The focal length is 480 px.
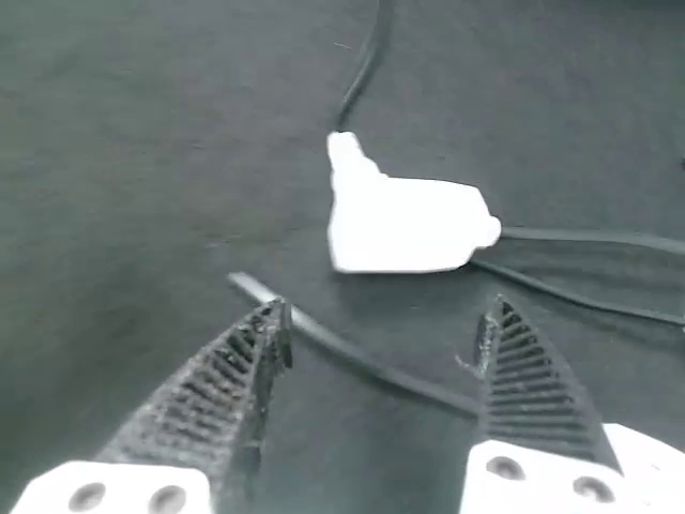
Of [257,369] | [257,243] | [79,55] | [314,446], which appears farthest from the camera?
[79,55]

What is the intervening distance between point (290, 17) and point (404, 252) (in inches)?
5.20

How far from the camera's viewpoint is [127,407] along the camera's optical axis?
0.543 feet

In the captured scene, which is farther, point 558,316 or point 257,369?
point 558,316

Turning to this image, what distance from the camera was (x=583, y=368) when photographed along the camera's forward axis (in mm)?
185

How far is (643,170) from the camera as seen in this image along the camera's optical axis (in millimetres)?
218

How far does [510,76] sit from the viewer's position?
0.230 m

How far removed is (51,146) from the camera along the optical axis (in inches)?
7.69

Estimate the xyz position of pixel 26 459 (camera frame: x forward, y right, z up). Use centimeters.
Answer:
(15.8, -10.1, -6.8)

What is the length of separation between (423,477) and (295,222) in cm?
10.4

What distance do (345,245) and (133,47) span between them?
134 mm

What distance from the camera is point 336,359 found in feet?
0.583

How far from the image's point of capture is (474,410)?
17.6 cm

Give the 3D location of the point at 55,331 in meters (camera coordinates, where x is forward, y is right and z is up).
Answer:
(0.172, -0.099, -0.029)

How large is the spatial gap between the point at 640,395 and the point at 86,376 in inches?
7.92

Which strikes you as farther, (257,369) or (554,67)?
(554,67)

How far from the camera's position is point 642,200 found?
0.698ft

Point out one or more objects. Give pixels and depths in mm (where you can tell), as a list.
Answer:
- white plug [407,225]: 171 mm
- black cord [353,359]
